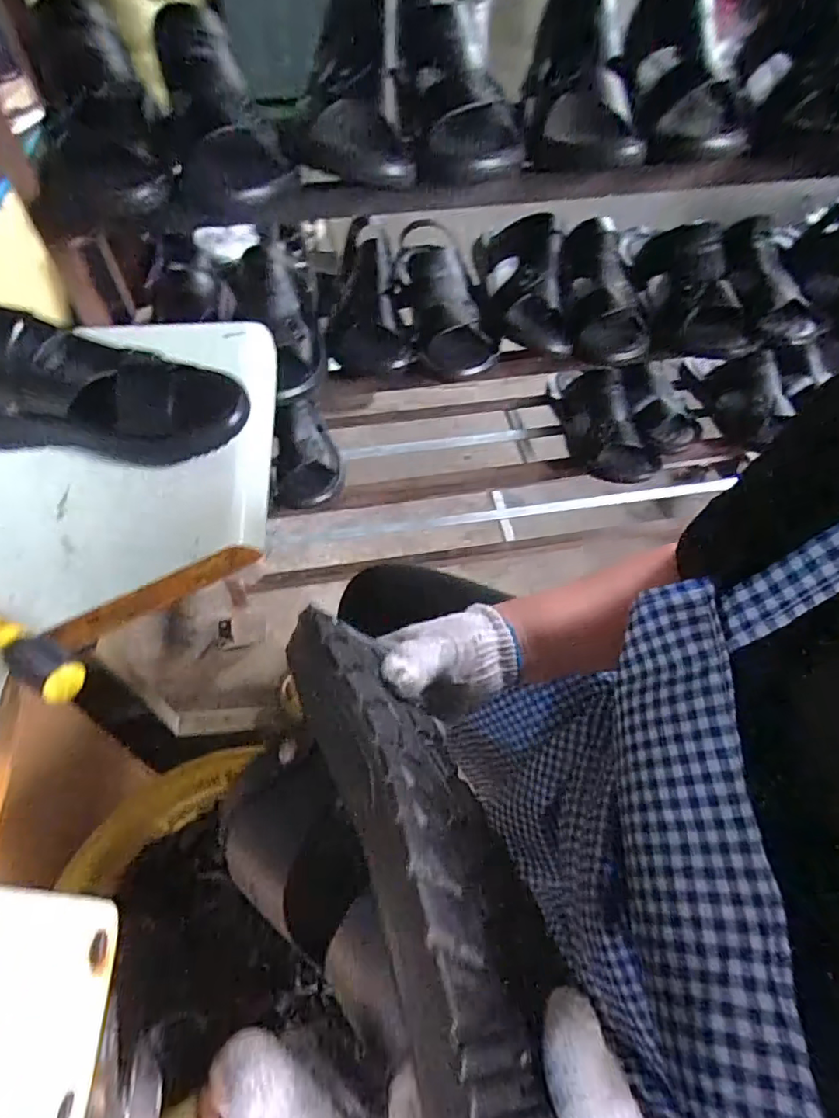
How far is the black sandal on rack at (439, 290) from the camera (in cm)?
72.7
